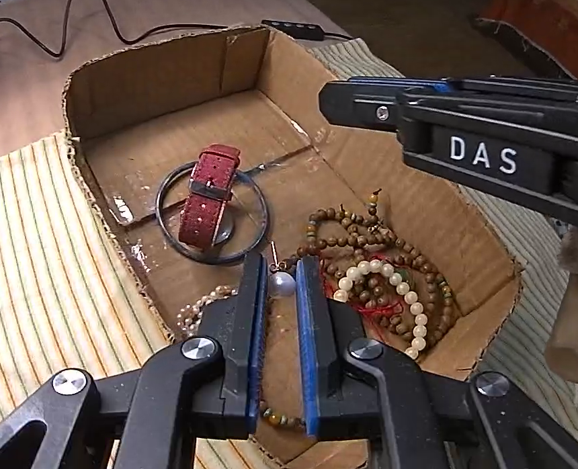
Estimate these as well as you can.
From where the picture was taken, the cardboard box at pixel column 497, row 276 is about 224 millimeters away.
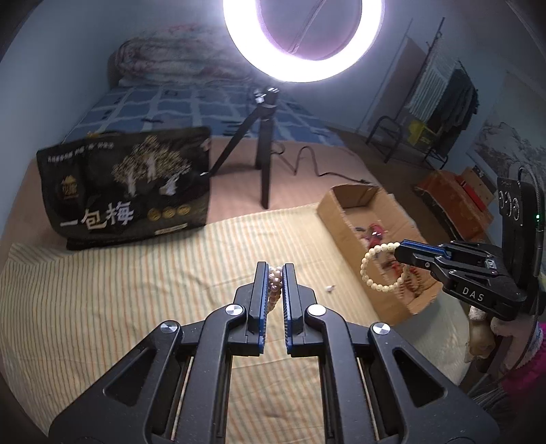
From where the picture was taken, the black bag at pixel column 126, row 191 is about 208 millimeters away.
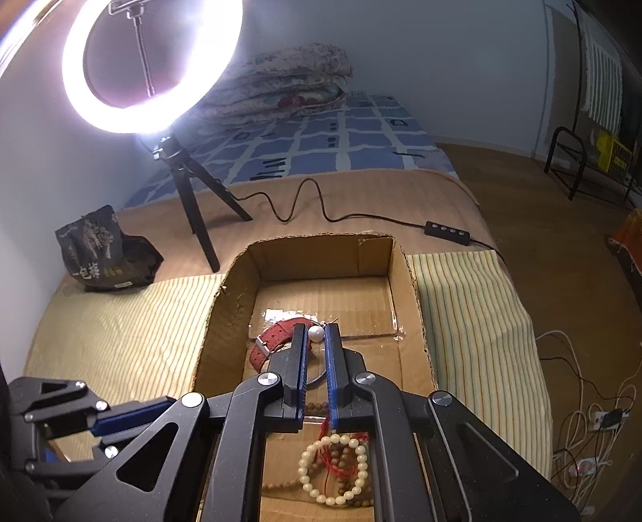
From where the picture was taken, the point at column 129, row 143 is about 631 millimeters away.
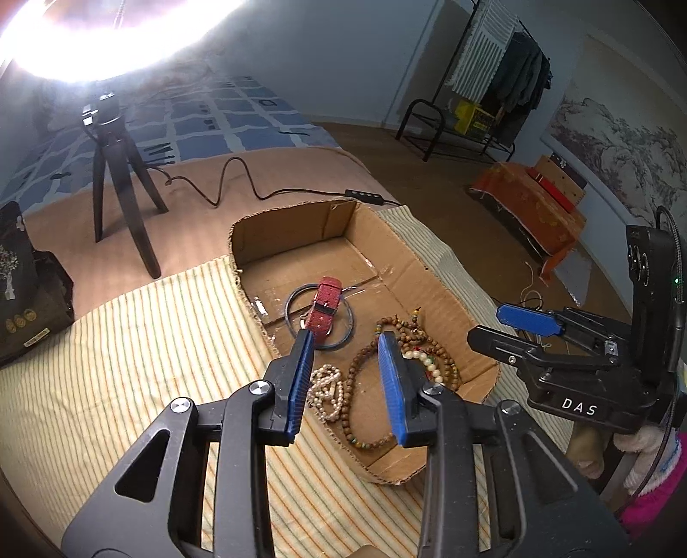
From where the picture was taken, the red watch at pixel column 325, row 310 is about 210 millimeters away.
